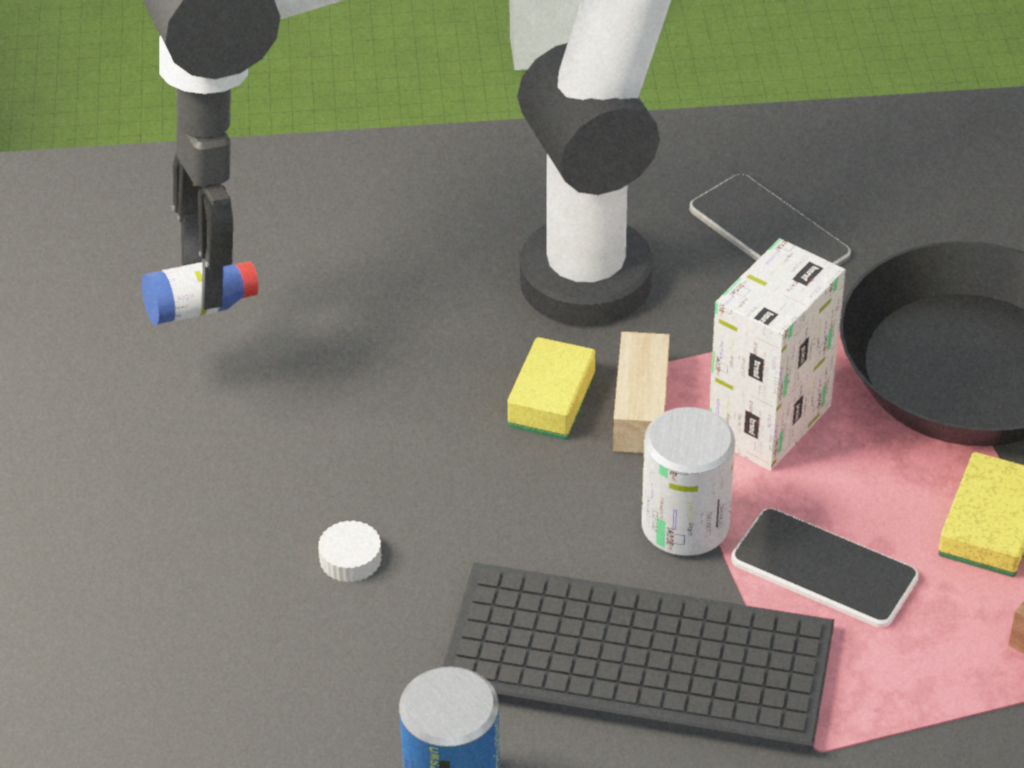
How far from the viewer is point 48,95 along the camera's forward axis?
3.655m

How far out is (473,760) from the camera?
6.327ft

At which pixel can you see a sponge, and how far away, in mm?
(551, 388), 2267 mm

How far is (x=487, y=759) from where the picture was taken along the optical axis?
6.370 ft

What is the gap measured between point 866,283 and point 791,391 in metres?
0.198

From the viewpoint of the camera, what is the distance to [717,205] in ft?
8.115

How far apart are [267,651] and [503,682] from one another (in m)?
0.199

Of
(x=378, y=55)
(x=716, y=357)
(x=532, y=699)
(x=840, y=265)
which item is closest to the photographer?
(x=532, y=699)

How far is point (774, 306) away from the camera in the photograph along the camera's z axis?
2144mm

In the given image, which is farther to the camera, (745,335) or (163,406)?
(163,406)

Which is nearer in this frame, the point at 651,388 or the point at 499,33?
the point at 651,388

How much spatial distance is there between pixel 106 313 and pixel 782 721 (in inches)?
29.98

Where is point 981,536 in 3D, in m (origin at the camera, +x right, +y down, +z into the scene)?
(0.388, 0.126, 2.144)

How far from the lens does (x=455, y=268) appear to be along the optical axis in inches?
95.58

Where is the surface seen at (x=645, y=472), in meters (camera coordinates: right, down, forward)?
(0.110, 0.073, 2.135)

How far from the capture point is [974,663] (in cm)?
208.8

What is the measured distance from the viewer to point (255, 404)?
2306 millimetres

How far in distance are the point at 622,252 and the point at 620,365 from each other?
138 mm
